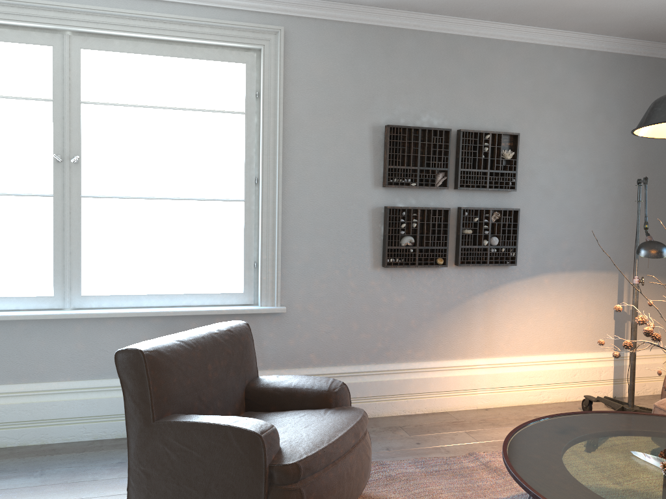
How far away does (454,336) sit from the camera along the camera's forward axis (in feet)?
13.5

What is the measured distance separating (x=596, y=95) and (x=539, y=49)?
0.59m

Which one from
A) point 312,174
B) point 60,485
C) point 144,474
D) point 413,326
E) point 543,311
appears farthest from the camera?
point 543,311

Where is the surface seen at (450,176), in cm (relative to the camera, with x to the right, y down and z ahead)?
(83, -49, 406)

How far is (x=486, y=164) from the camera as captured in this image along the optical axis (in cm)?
408

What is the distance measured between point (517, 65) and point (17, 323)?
3706 mm

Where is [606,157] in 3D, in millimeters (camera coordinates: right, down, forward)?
(2089, -674, 4405)

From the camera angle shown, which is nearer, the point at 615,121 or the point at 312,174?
the point at 312,174

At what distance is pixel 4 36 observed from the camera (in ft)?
10.8

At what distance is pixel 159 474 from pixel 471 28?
11.2ft

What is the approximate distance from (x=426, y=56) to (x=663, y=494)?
3.02 meters

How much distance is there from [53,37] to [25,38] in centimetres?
15

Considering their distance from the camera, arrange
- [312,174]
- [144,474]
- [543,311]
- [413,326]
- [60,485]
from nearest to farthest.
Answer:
[144,474] < [60,485] < [312,174] < [413,326] < [543,311]

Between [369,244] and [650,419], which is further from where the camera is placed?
[369,244]

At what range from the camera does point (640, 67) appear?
14.6ft

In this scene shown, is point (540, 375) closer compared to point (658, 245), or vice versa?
point (658, 245)

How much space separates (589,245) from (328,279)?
2.07 m

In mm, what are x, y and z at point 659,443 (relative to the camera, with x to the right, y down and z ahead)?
(1276, 773, 2252)

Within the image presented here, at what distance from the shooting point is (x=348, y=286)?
3.89 m

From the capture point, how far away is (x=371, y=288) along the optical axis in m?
3.93

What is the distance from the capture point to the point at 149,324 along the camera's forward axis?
3.55 m

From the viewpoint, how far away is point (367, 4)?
12.2 feet

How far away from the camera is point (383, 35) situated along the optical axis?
3.88 metres
